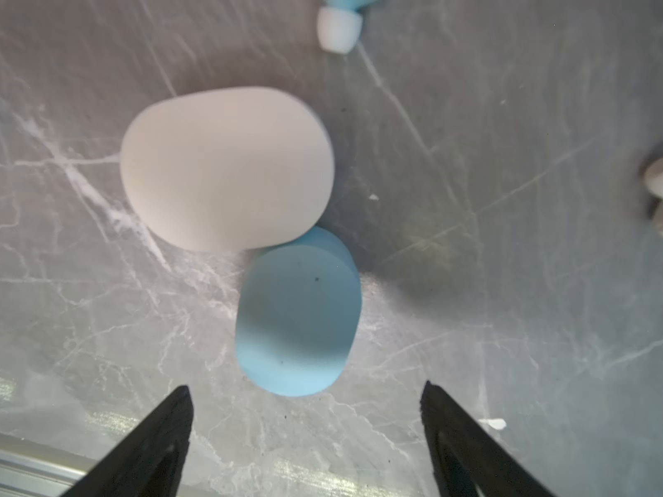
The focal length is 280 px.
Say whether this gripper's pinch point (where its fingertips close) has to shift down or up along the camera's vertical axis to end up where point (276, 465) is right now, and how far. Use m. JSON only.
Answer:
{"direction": "down", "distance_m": 0.070}

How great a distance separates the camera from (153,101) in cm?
8.6

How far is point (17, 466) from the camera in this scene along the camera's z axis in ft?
0.559

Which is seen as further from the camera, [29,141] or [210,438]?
[210,438]

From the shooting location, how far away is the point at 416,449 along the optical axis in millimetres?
157

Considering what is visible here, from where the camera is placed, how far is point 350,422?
14.9 cm

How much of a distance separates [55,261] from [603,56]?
8.09 inches

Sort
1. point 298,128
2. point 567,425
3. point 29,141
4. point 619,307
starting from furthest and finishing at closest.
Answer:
point 567,425 → point 619,307 → point 29,141 → point 298,128

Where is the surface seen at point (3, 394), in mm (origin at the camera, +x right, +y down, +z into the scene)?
(-182, 76, 140)

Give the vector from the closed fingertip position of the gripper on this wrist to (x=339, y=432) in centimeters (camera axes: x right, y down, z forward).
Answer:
(1.1, 4.3, 5.6)

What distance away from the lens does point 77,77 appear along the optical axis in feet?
0.272

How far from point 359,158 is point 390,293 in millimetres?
53

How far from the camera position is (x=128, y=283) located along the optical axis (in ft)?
0.372

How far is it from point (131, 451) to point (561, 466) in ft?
0.672

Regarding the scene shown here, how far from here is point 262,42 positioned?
0.081 meters

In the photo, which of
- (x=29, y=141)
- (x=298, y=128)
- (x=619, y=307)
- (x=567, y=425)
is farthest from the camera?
(x=567, y=425)

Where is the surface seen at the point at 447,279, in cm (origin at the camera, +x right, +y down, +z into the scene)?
(4.5, 1.1, 11.5)

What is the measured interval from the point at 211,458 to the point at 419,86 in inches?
8.04

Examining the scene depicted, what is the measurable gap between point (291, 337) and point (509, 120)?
9.6 cm

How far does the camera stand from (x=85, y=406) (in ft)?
0.474

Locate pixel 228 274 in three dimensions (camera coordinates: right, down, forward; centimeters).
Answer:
(-4.3, 1.0, 11.3)

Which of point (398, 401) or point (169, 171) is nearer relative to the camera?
point (169, 171)

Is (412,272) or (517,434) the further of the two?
(517,434)

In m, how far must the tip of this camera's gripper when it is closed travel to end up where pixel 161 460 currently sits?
0.046

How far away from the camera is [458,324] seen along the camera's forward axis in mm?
124

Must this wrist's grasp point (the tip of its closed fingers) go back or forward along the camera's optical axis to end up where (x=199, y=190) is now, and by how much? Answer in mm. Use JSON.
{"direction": "back", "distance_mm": 23}

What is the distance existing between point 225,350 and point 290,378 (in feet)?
0.147
